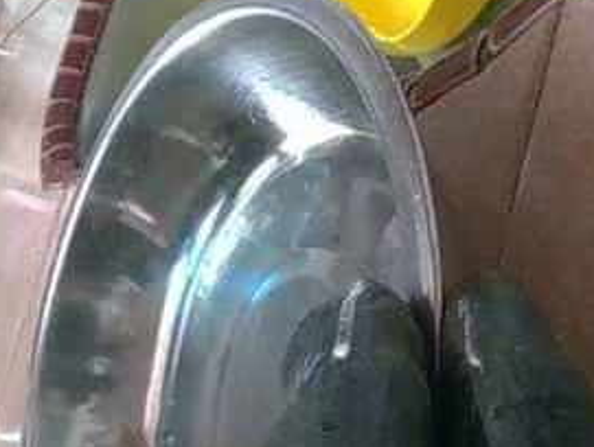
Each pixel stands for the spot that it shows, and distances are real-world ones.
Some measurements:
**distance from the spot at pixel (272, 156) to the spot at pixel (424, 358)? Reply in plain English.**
The distance of the spot at pixel (272, 156) from the spot at pixel (424, 358) is about 9.9 cm.

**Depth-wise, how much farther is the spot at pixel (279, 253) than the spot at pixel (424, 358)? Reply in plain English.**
The depth gap between the spot at pixel (424, 358) and the farther spot at pixel (279, 253) is 9.2 cm.

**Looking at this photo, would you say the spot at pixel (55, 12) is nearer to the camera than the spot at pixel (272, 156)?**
no

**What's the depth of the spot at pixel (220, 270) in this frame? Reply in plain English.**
Seen from the camera, the spot at pixel (220, 270) lies at a depth of 20.9 cm.

